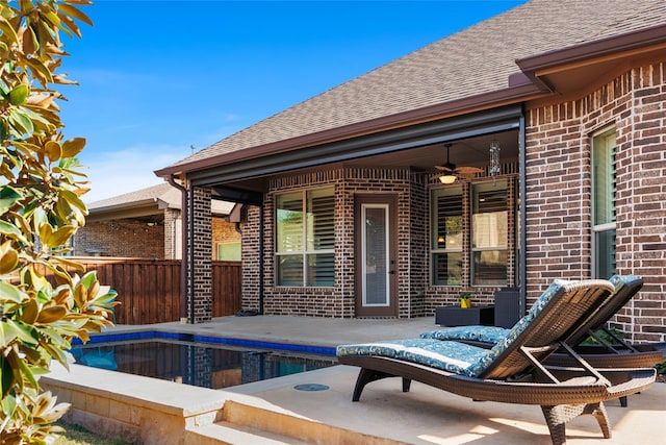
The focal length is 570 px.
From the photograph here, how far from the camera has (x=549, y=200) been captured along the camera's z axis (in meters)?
5.99

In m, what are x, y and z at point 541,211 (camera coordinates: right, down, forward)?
(2.21, -0.12, 6.04)

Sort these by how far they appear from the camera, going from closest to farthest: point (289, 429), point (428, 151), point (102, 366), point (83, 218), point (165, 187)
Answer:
point (83, 218), point (289, 429), point (102, 366), point (428, 151), point (165, 187)

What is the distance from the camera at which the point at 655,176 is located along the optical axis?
193 inches

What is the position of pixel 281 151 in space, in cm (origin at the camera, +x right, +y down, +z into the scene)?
(-77, -106, 855)

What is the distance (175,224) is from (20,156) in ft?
47.9

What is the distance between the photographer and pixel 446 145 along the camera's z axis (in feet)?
26.9

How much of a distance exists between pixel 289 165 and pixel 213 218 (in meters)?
10.1

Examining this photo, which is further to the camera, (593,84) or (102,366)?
(102,366)

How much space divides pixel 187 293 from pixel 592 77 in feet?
24.4

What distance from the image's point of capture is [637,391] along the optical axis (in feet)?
10.2

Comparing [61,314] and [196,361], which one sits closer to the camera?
[61,314]

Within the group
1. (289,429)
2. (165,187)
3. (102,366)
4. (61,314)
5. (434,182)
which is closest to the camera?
(61,314)

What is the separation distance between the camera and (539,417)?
140 inches

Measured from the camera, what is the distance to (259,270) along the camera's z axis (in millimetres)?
11883

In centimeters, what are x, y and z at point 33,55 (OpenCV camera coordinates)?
(-109, -61, 208)

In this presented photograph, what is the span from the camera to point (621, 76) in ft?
17.0

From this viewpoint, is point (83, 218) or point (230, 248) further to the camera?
point (230, 248)

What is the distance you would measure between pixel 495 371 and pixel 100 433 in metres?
2.92

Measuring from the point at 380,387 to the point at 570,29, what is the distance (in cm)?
543

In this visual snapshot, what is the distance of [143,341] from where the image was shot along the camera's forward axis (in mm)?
9000

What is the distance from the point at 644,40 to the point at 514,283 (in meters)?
5.62

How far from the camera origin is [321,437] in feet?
11.1
